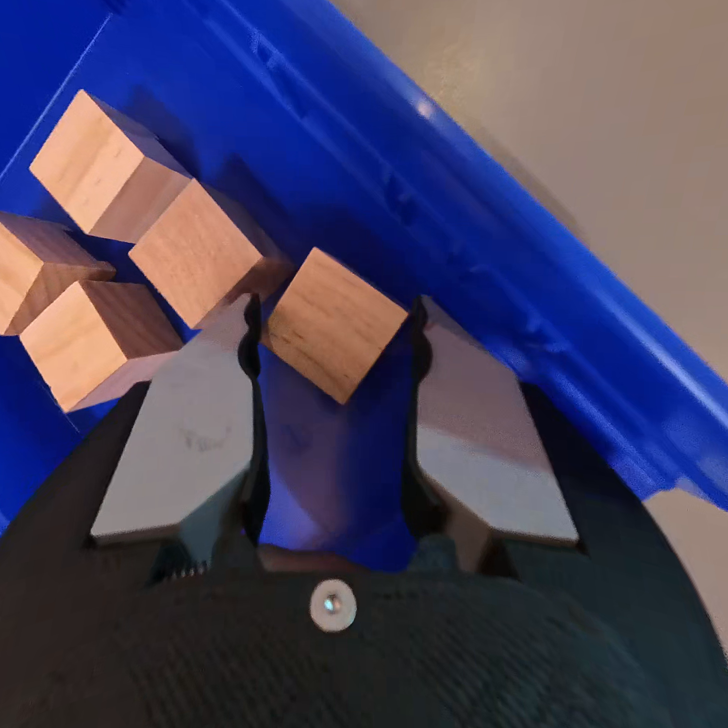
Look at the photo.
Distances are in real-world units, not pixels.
- point (355, 284) → point (90, 440) length: 8.3cm
- nearest to cam (point (99, 682)|point (649, 48)): Point (99, 682)
- range to point (394, 291): 16.4cm
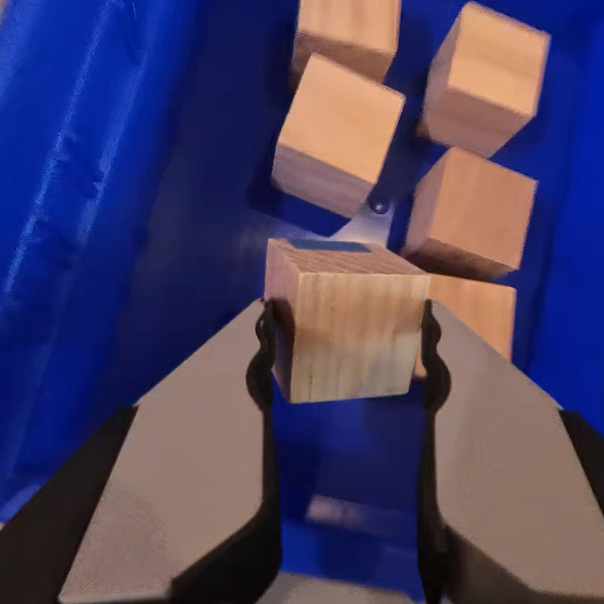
- point (492, 69) → point (13, 180) length: 17.9cm
- nearest to cam (point (535, 318)|point (295, 148)): Point (295, 148)
- range to point (492, 69): 20.7cm
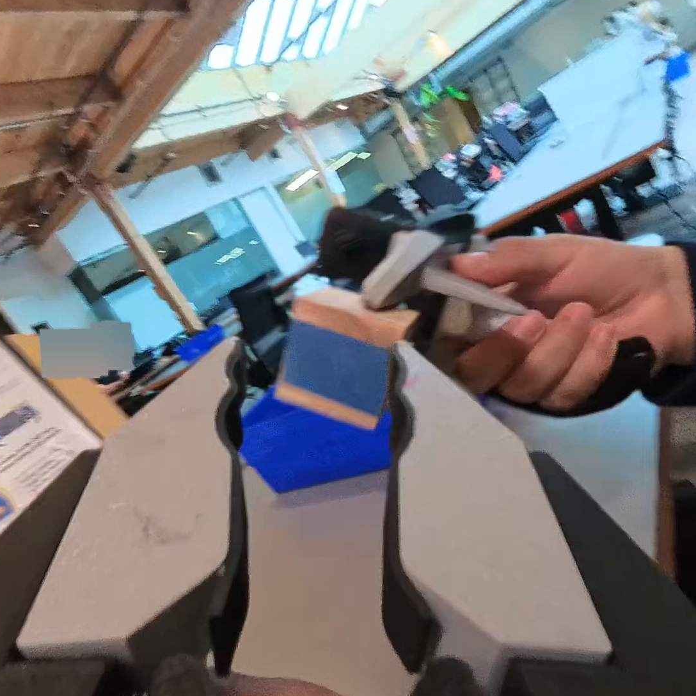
- point (572, 485) → point (280, 350) length: 355.4cm
- nearest to cam (point (561, 497)|point (441, 682)): Point (441, 682)
- range to point (572, 485): 8.7cm
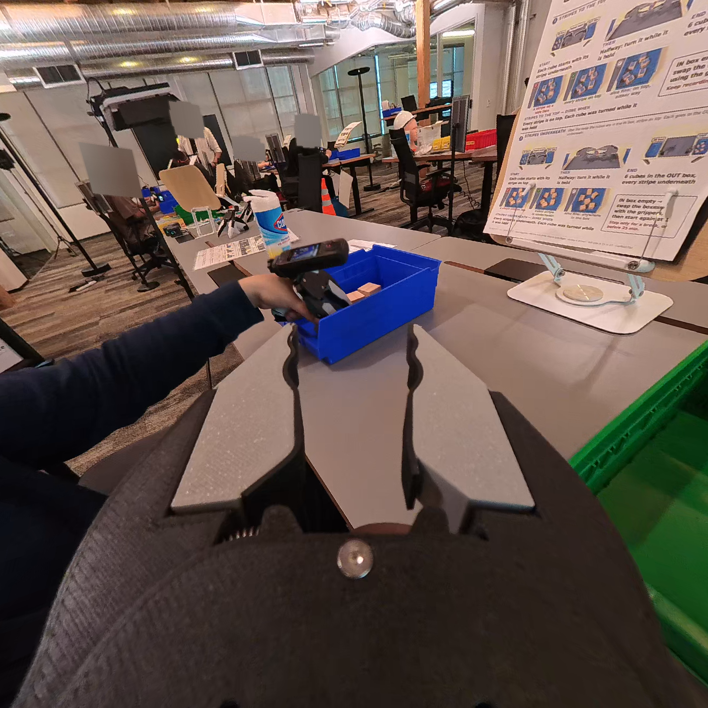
- point (233, 268) → point (693, 421) length: 119.1cm
- nearest to cam (point (524, 207)|point (677, 633)): Point (677, 633)
- range to point (177, 37): 467.6cm
